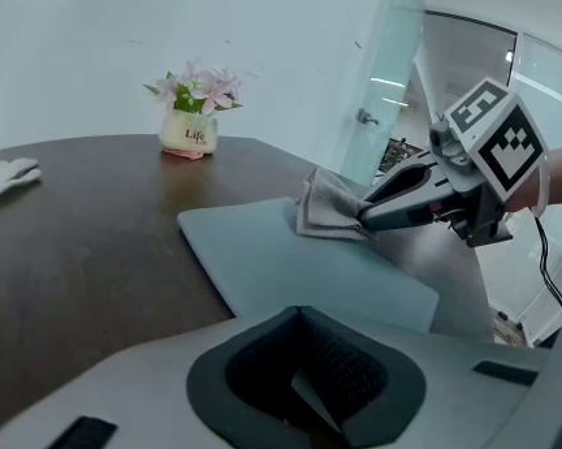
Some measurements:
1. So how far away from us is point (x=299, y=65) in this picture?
Estimated at 0.714 metres.
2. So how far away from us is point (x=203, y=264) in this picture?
Estimated at 0.148 metres.
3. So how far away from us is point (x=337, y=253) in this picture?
Estimated at 0.194 metres.
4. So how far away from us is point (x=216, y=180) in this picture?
Estimated at 0.315 metres.
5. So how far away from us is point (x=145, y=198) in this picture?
Estimated at 0.222 metres.
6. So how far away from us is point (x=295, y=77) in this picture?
Estimated at 0.738 metres.
